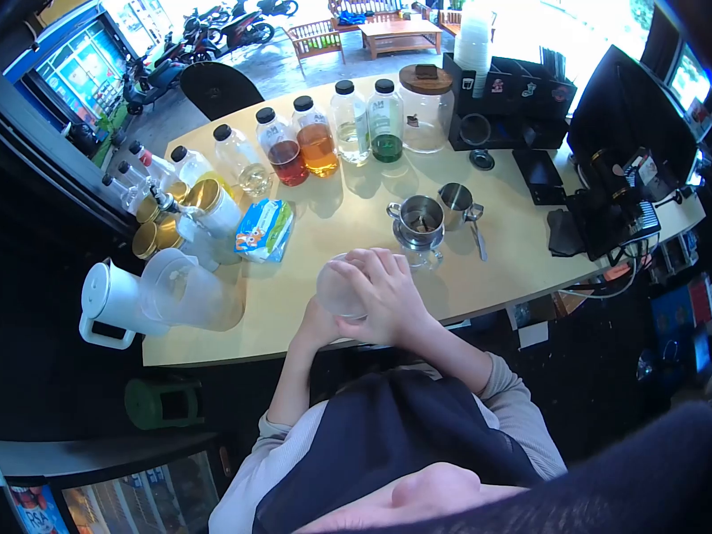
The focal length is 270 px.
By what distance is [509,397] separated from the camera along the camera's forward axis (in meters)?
0.334

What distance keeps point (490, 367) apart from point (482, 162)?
1.783 feet

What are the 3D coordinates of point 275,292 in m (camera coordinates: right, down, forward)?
(-0.183, 0.058, 0.599)

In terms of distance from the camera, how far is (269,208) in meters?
0.585

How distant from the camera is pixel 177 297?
0.464 m

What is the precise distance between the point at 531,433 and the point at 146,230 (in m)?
0.784

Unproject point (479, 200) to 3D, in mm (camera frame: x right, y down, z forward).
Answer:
(306, -163, 611)

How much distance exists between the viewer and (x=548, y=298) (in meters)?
1.027

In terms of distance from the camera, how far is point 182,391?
126.0cm

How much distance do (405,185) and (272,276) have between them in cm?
38.7

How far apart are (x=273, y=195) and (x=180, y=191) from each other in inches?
9.64

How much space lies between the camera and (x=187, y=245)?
50.2cm

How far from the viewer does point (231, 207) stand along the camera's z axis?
0.561m

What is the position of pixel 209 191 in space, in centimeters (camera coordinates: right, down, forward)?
(-31.1, -16.7, 51.3)

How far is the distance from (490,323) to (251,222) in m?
1.109

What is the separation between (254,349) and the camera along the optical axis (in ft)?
1.860

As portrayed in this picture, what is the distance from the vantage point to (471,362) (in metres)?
0.356
